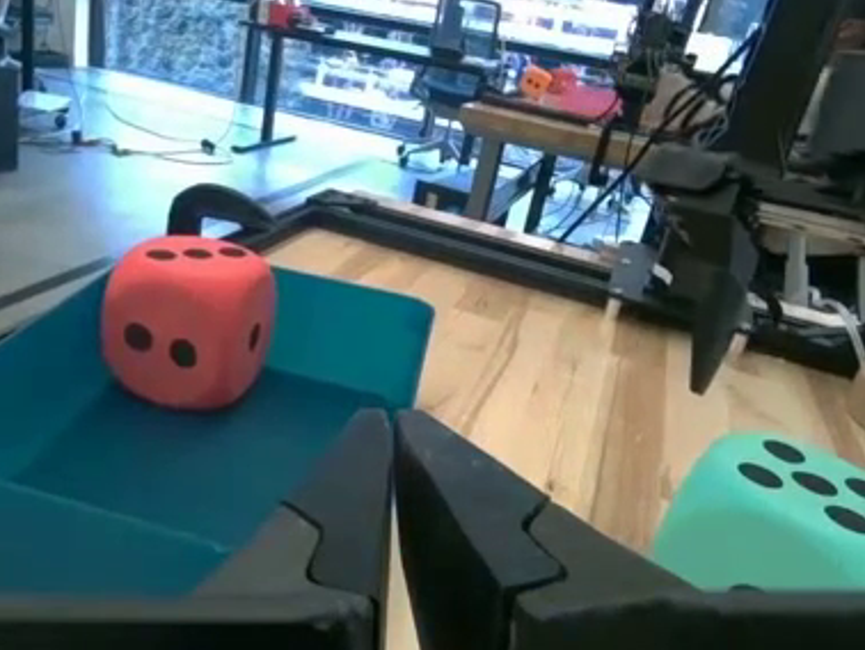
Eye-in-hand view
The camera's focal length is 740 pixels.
Query: Up or down in the image: which way must the turquoise die near [786, 520] move to reach the red die near [191, 289]?
Result: up
Query: in this photo, which way does the turquoise die near [786, 520] have to slide to end up at the red die near [191, 289]: right or left?
Result: left
